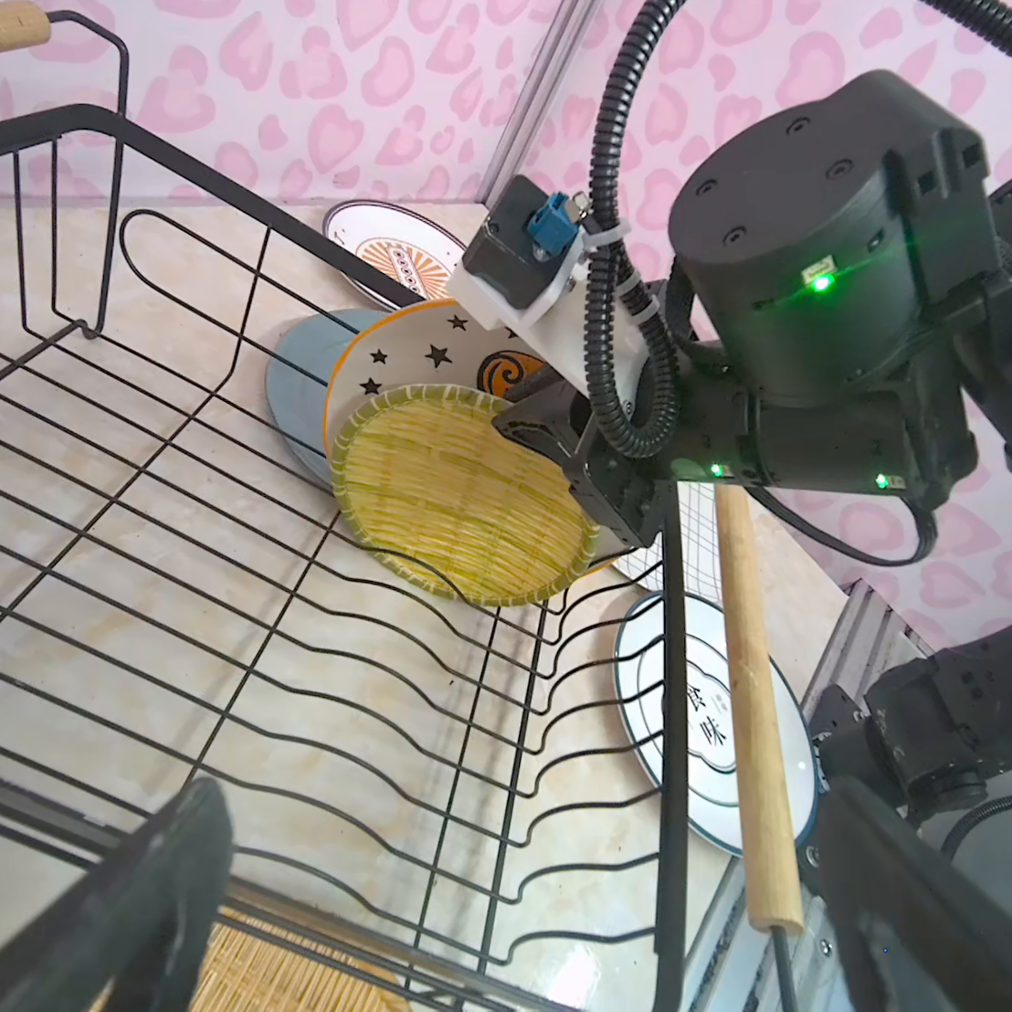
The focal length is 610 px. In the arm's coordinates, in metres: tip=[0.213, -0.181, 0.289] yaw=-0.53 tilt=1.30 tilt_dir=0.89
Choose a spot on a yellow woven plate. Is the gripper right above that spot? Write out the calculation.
Yellow woven plate: at (446, 496)
Where the gripper would land: below the picture
Offset right in the picture ≈ 0.051 m
Offset up in the picture ≈ 0.245 m
Picture right, in the arm's axes = (cos(yaw), sin(yaw)) = (cos(-0.53), sin(-0.53)) = (0.863, -0.506)
Picture up, in the arm's axes = (-sin(yaw), cos(yaw)) = (0.506, 0.863)
Move = offset right × picture right + offset up × picture up = 0.051 × (0.863, -0.506) + 0.245 × (0.506, 0.863) = (0.168, 0.186) m
Target = tip + move = (0.213, -0.181) + (0.168, 0.186) = (0.381, 0.005) m
Length of the move = √(0.168² + 0.186²) = 0.251 m
Lined up (within 0.02 m)? 0.251 ≥ 0.02, so no
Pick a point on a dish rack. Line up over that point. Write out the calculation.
Dish rack: at (20, 584)
Where the gripper would land: below the picture
Offset right in the picture ≈ -0.156 m
Offset up in the picture ≈ 0.168 m
Picture right, in the arm's axes = (cos(yaw), sin(yaw)) = (cos(-0.53), sin(-0.53)) = (0.863, -0.506)
Picture up, in the arm's axes = (-sin(yaw), cos(yaw)) = (0.506, 0.863)
Move = offset right × picture right + offset up × picture up = -0.156 × (0.863, -0.506) + 0.168 × (0.506, 0.863) = (-0.050, 0.224) m
Target = tip + move = (0.213, -0.181) + (-0.050, 0.224) = (0.163, 0.043) m
Length of the move = √((-0.050)² + 0.224²) = 0.230 m
Already lined up (within 0.02 m)? 0.230 ≥ 0.02, so no
